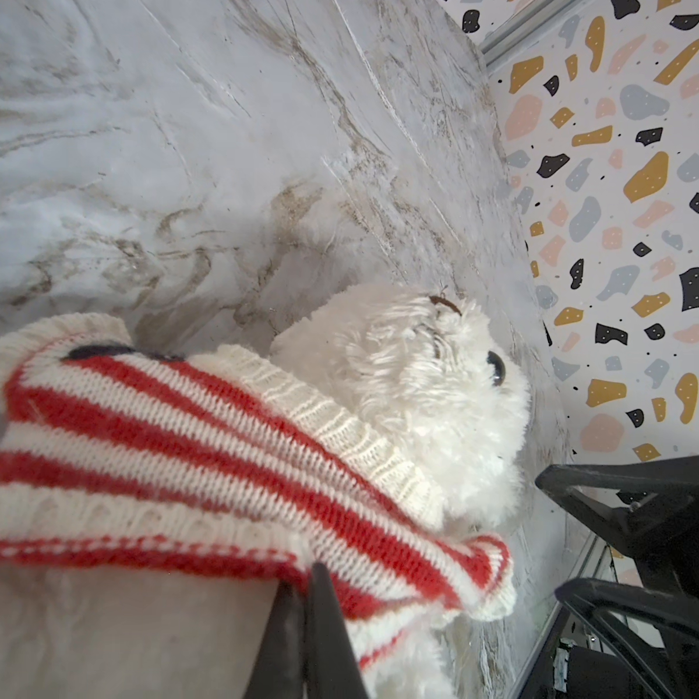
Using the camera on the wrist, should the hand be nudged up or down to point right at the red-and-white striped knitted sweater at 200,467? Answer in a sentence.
Camera frame says up.
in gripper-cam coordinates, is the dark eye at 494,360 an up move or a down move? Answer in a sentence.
Camera frame says up.
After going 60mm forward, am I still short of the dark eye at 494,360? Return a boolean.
True
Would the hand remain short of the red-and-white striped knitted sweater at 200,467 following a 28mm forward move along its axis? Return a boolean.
False
